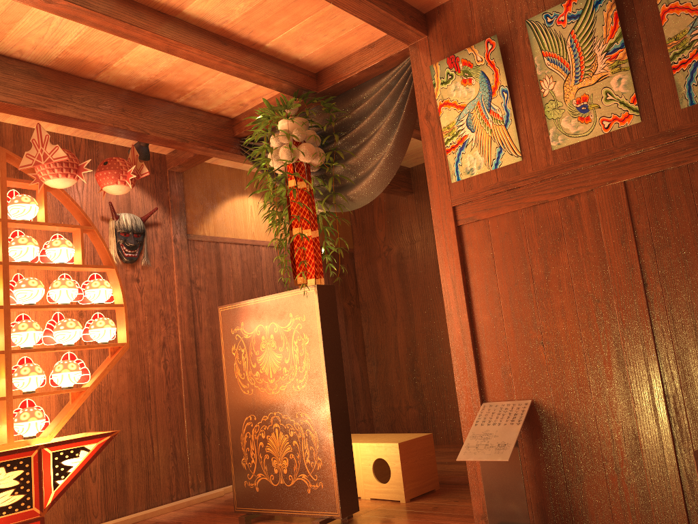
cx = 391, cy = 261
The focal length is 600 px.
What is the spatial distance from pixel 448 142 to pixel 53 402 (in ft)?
9.20

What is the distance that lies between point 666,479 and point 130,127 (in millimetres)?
3235

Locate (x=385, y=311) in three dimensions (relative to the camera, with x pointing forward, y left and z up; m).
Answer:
(5.77, 0.05, -0.47)

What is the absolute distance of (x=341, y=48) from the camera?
11.0ft

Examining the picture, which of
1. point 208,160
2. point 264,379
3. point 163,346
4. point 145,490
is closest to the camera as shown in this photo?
point 264,379

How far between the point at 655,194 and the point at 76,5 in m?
2.48

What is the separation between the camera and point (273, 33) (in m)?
3.11

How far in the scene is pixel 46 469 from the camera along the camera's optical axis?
286 cm

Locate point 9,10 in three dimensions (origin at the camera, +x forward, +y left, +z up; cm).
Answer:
(267, 169, 111)

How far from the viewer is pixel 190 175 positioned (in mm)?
4708

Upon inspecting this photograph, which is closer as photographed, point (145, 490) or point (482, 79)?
point (482, 79)

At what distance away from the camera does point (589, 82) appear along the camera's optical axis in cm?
253

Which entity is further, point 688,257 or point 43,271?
point 43,271

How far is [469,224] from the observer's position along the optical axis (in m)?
2.91

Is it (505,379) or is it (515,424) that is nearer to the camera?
(515,424)

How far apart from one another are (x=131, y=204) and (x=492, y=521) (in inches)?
127

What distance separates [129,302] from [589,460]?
312 centimetres

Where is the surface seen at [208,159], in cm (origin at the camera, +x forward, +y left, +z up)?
(480, 145, 81)

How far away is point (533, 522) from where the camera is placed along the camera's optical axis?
2.65m

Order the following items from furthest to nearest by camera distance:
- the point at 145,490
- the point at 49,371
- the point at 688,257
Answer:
the point at 145,490 > the point at 49,371 > the point at 688,257

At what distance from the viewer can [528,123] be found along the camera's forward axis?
107 inches

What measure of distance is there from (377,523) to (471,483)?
585 mm

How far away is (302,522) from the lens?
3.26 meters
